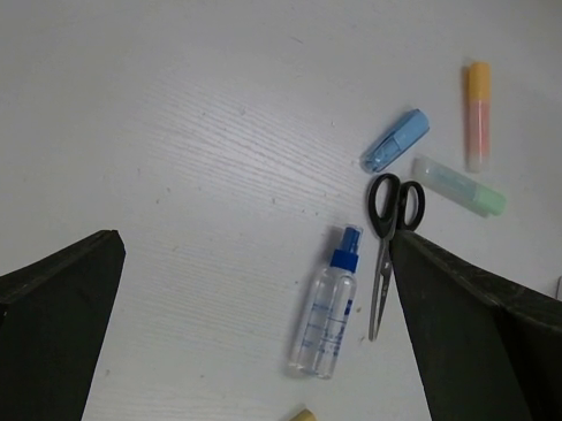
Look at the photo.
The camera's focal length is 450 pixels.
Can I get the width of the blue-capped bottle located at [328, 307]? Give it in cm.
3.7

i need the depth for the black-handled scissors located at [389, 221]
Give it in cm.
42.7

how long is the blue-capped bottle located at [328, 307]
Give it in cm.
12.8

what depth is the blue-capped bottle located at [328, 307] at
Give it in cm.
37.4

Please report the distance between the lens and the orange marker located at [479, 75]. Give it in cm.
47.7

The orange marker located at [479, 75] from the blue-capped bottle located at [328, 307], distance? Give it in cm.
29.9

